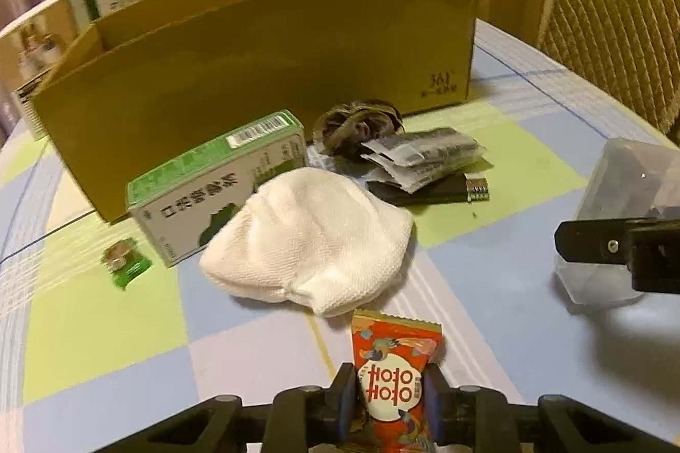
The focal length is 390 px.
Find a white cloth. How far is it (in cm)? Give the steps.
Pixel: (310, 246)
Edges: (230, 221), (402, 262)
Apparent size = sqrt((402 - 230)^2 + (262 - 221)^2) = 177 px
Physical size ≈ 9.1 cm
Distance from the camera = focal length * physical size / apparent size = 390 * 9.1 / 177 = 20.1 cm
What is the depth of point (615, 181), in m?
0.14
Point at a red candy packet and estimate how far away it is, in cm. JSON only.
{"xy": [395, 390], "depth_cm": 14.4}
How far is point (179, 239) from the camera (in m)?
0.21
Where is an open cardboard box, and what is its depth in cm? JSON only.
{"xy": [279, 70], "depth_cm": 22.8}
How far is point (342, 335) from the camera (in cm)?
19.5
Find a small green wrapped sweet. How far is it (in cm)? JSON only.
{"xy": [125, 259], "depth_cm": 21.3}
